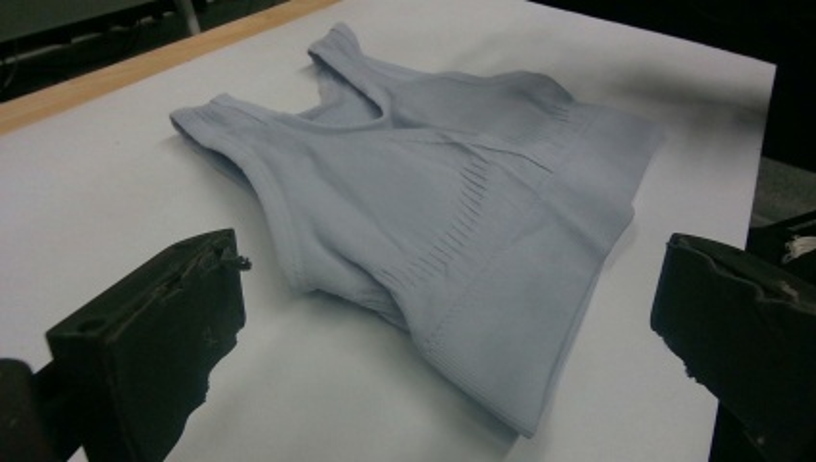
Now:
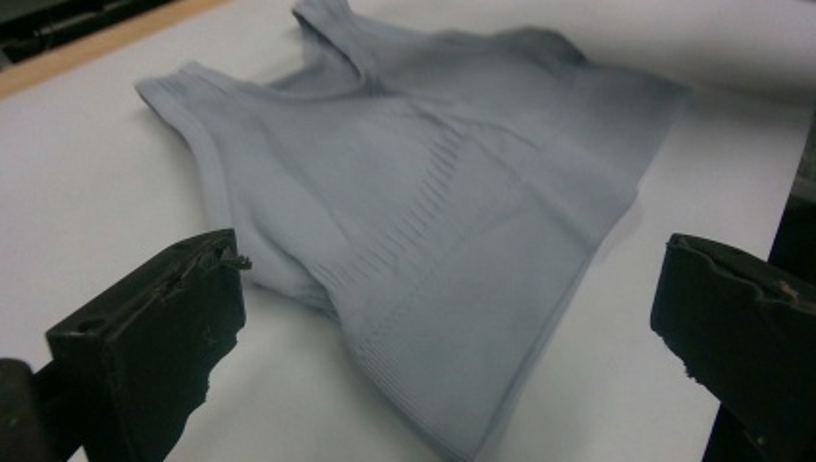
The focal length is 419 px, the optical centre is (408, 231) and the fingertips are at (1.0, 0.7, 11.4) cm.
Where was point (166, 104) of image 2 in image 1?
[205, 132]
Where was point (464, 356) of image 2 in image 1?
[513, 346]
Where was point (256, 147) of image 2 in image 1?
[306, 170]
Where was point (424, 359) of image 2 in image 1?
[481, 348]
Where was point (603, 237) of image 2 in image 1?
[610, 248]
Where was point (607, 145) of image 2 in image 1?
[604, 170]
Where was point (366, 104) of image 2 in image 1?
[399, 134]
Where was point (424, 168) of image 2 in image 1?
[458, 189]
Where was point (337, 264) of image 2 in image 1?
[398, 270]
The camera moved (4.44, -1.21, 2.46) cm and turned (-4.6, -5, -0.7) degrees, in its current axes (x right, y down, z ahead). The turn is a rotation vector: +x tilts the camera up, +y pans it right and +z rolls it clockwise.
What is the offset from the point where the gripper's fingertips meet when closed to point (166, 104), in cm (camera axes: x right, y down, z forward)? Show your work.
Same point in image 1: (205, 132)
Lens distortion: small
Without the rotation = (205, 132) rotated by (4.6, 5, 0.7) degrees = (246, 98)
Parallax in x = 246 − 166 = 80 px
Pixels from centre = 246 − 408 = -162 px
Depth = (focal length × move right − pixels from centre × move ahead) / parallax = (419 × 4.44 − (-162) × 2.46) / 80 = (1860.36 − (-398.52)) / 80 = 2258.88 / 80 = 28.2 cm
Right of the camera = (x − centre x) × depth / focal length = (166 − 408) × 28.2 / 419 = -16.3 cm
Down from the camera = (y − centre y) × depth / focal length = (104 − 231) × 28.2 / 419 = -8.5 cm
Offset = (right, down, depth) − fingertips = (-16.3, -8.5, 28.2) − (1.0, 0.7, 11.4) = (-17.3, -9.2, 16.8) cm
Would closing now pinch that exact spot? no
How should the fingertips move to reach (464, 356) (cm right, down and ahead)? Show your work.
Same point in image 1: (513, 346)
Lens distortion: small
Without the rotation = (513, 346) rotated by (4.6, 5, 0.7) degrees = (549, 314)
Parallax in x = 549 − 464 = 85 px
Pixels from centre = 549 − 408 = 141 px
Depth = (focal length × move right − pixels from centre × move ahead) / parallax = (419 × 4.44 − 141 × 2.46) / 85 = (1860.36 − 346.86) / 85 = 1513.5 / 85 = 17.8 cm
Right of the camera = (x − centre x) × depth / focal length = (464 − 408) × 17.8 / 419 = 2.4 cm
Down from the camera = (y − centre y) × depth / focal length = (356 − 231) × 17.8 / 419 = 5.3 cm
Offset = (right, down, depth) − fingertips = (2.4, 5.3, 17.8) − (1.0, 0.7, 11.4) = (1.4, 4.6, 6.4) cm
Would closing now pinch that exact spot? no
